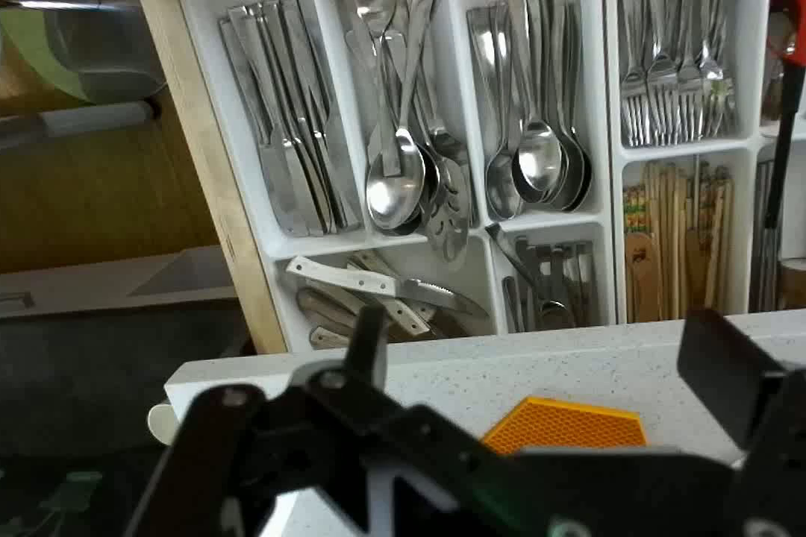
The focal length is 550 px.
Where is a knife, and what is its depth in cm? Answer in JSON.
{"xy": [360, 280], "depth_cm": 58.7}
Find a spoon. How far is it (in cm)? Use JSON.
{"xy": [539, 161], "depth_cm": 52.5}
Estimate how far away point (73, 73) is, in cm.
131.0
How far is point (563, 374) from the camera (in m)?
0.47
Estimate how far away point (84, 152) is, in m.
1.38
